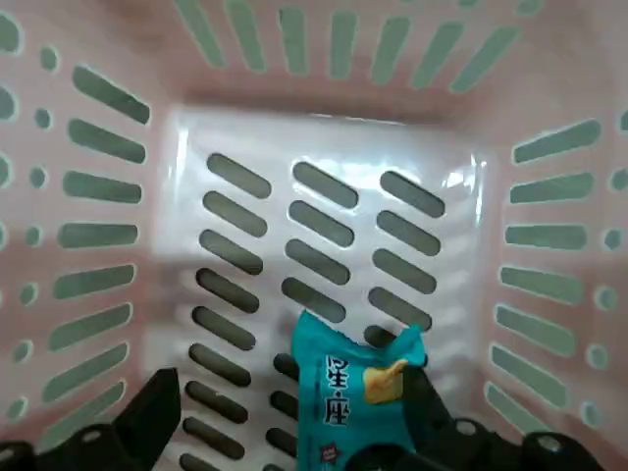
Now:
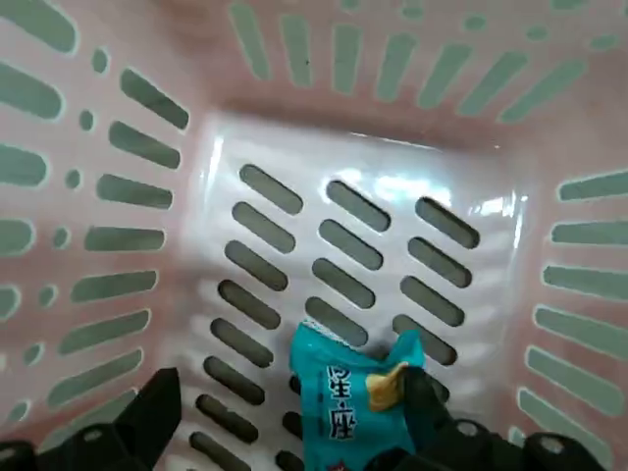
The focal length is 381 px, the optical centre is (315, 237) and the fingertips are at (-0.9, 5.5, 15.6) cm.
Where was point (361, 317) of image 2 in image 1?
[338, 294]
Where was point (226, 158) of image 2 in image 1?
[192, 149]
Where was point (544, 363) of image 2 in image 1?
[510, 318]
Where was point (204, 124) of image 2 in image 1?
[166, 117]
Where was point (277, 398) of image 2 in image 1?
[263, 379]
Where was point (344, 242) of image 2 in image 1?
[315, 222]
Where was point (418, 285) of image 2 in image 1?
[390, 256]
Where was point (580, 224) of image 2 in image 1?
[534, 183]
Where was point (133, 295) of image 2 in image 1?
[114, 290]
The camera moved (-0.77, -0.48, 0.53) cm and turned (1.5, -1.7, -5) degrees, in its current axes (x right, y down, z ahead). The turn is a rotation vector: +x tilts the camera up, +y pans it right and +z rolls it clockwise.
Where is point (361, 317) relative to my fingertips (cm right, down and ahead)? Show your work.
Match in image 1: (338, 294)
Lens distortion: small
Without the rotation = (338, 294) rotated by (-1.5, 1.7, 5) degrees = (344, 307)
Disparity in x = 344 - 361 = -17 px
Pixels from centre = 344 - 315 = 29 px
Depth = (focal length · move right - pixels from centre · move ahead) / disparity = (381 · (-0.77) - 29 · 0.53) / (-17) = (-293.37 - 15.37) / (-17) = -308.74 / (-17) = 18.2 cm
Right of the camera = (x - centre x) · depth / focal length = (361 - 315) · 18.2 / 381 = 2.2 cm
Down from the camera = (y - centre y) · depth / focal length = (317 - 237) · 18.2 / 381 = 3.8 cm
From the fingertips = (right, down, depth) - fingertips = (2.2, 3.8, 18.2) - (-0.9, 5.5, 15.6) = (3.1, -1.7, 2.6) cm
Would closing now pinch that exact spot? no
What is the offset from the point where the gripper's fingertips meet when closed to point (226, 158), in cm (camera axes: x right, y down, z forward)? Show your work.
Match in image 1: (192, 149)
Lens distortion: small
Without the rotation = (192, 149) rotated by (-1.5, 1.7, 5) degrees = (213, 150)
Disparity in x = 213 - 226 = -13 px
Pixels from centre = 213 - 315 = -102 px
Depth = (focal length · move right - pixels from centre · move ahead) / disparity = (381 · (-0.77) - (-102) · 0.53) / (-13) = (-293.37 - (-54.06)) / (-13) = -239.31 / (-13) = 18.4 cm
Right of the camera = (x - centre x) · depth / focal length = (226 - 315) · 18.4 / 381 = -4.3 cm
Down from the camera = (y - centre y) · depth / focal length = (158 - 237) · 18.4 / 381 = -3.8 cm
From the fingertips = (right, down, depth) - fingertips = (-4.3, -3.8, 18.4) - (-0.9, 5.5, 15.6) = (-3.4, -9.3, 2.8) cm
Would closing now pinch that exact spot? no
